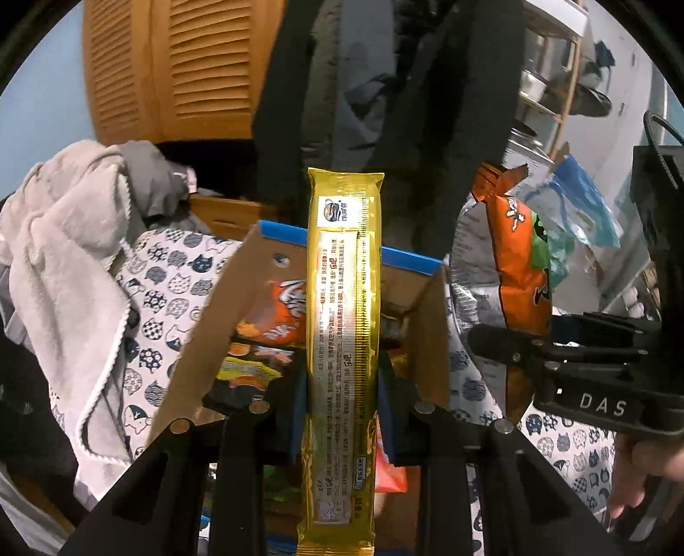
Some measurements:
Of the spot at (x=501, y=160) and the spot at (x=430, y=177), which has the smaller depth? It looks like the spot at (x=501, y=160) is nearer.
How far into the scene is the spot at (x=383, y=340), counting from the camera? The spot at (x=383, y=340) sits about 30.3 centimetres away.
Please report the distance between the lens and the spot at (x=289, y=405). Around 7.9 centimetres.
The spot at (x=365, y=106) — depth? It's about 47.1 centimetres away.
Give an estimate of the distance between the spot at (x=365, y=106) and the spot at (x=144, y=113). About 65.7 centimetres, straight-line.
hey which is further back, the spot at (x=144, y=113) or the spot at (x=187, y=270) The more distant is the spot at (x=144, y=113).
